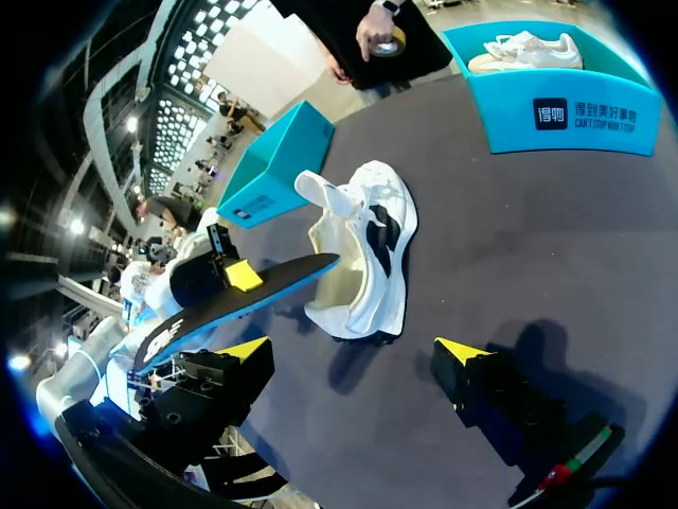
### Going by depth from the camera, is pixel <357, 341> the nearer one relative to pixel <335, 287>? (yes/no)
No.

### Going by depth from the camera, is pixel <335, 382> the nearer one relative to pixel <421, 445>? (yes/no)
No.

### Going by depth from the camera, is pixel <451, 286> the nearer one relative to pixel <271, 125>? (yes/no)
Yes.

